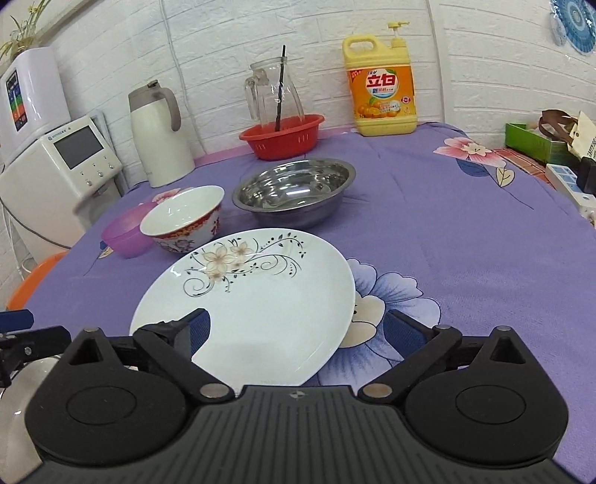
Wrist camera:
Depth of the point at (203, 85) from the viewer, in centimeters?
approx. 59.9 cm
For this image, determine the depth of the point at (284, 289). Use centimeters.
approx. 22.7 cm
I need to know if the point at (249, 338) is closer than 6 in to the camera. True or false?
false
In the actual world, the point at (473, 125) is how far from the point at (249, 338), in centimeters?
approx. 78.1 cm
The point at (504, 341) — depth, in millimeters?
approx. 70 mm
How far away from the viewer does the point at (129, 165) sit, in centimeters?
approx. 71.8 cm
